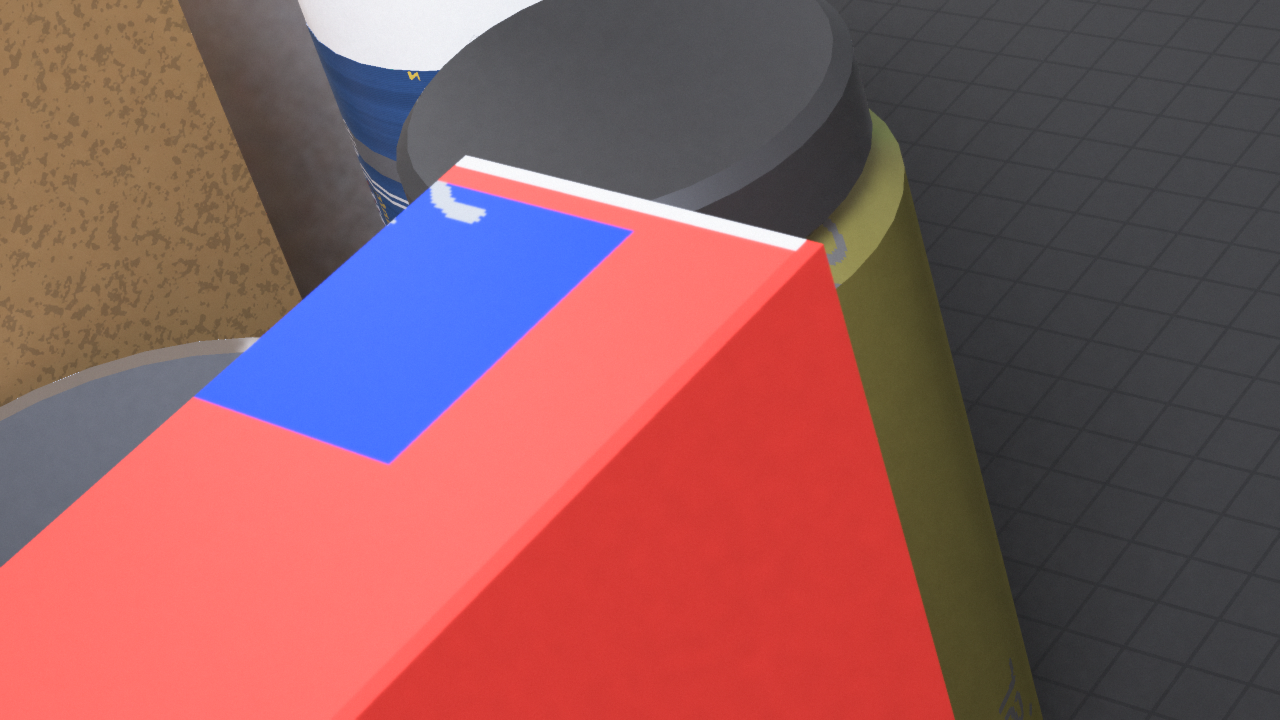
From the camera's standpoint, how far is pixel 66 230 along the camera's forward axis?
37.6 centimetres

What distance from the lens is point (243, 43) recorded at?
494mm

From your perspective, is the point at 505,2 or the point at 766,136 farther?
the point at 505,2

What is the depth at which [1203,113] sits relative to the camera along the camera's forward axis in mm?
533

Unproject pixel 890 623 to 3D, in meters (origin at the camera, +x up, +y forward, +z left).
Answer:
(-0.021, 0.235, -0.020)

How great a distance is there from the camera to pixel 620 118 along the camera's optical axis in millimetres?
343

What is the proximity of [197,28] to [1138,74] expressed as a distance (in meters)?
0.178

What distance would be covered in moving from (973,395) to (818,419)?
269 millimetres

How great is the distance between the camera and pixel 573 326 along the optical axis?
215mm

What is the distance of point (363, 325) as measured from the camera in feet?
0.730

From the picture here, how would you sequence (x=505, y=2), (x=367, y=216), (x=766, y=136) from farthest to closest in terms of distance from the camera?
(x=367, y=216)
(x=505, y=2)
(x=766, y=136)

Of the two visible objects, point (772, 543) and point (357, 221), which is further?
point (357, 221)

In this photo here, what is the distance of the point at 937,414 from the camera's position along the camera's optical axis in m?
0.363

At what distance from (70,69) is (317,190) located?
5.71 inches

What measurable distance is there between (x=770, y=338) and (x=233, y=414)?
0.041m

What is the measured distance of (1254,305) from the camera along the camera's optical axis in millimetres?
486

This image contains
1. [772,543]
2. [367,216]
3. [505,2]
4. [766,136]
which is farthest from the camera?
[367,216]

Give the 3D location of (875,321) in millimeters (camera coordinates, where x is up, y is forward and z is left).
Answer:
(5, 346, -28)

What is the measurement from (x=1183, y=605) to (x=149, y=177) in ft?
0.547

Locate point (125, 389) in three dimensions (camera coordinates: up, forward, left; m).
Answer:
(-0.004, 0.374, 0.066)

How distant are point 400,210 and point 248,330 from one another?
31 mm

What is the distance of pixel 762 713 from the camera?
0.736ft

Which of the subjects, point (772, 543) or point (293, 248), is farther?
point (293, 248)
